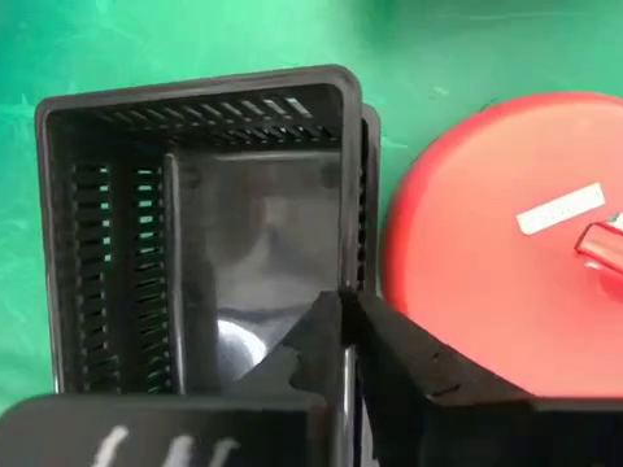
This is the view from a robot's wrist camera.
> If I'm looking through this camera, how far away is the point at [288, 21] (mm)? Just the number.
198
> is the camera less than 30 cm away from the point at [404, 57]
yes
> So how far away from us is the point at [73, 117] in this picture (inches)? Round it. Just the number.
6
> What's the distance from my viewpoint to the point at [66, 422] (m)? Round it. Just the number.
0.03
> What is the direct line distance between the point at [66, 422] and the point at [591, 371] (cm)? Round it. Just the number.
21
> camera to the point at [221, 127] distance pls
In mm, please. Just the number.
166
